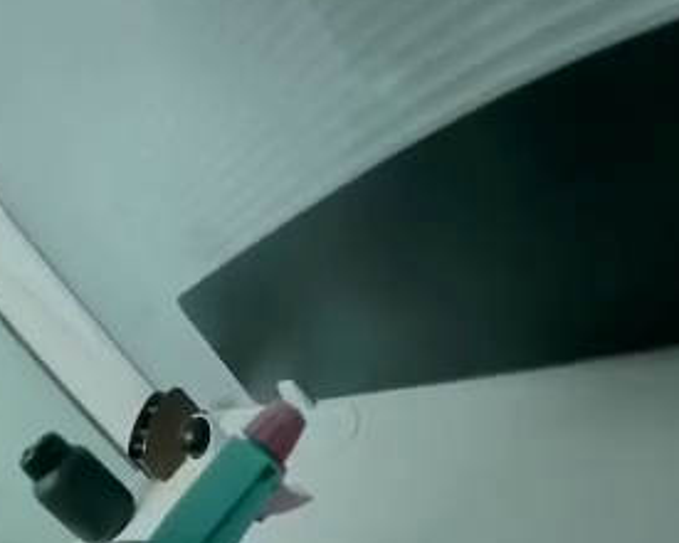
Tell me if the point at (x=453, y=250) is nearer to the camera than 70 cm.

Yes

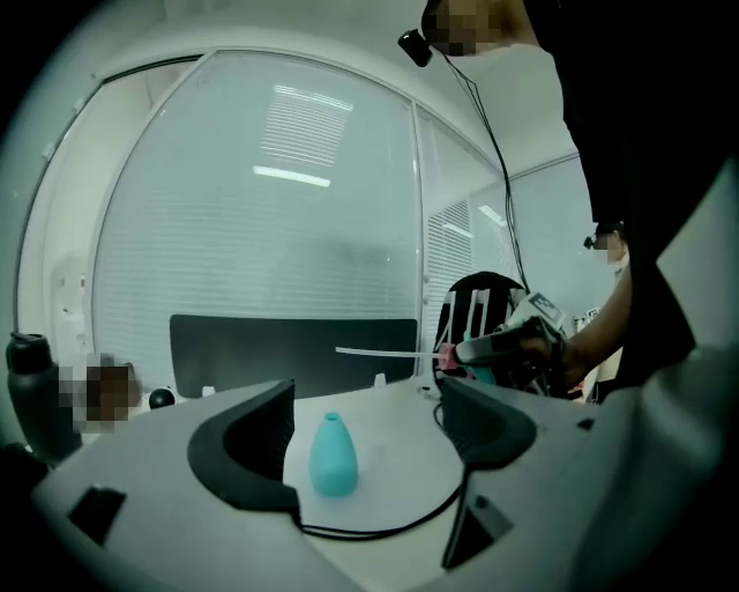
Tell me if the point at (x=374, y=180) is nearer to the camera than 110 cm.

Yes

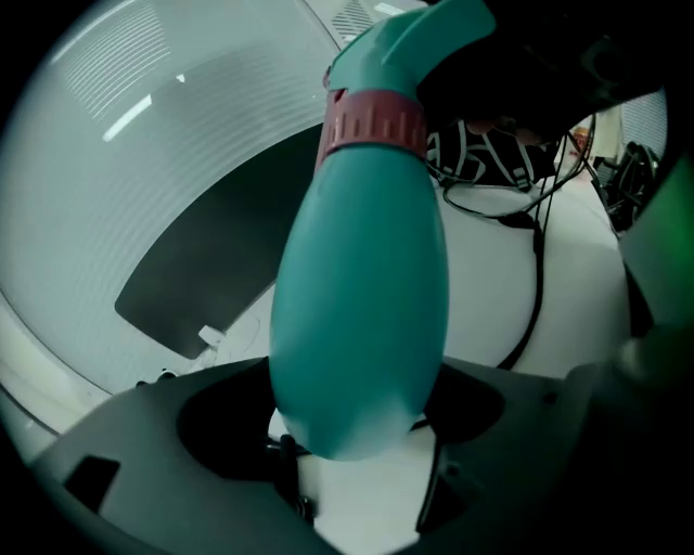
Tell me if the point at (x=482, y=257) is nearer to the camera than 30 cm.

Yes

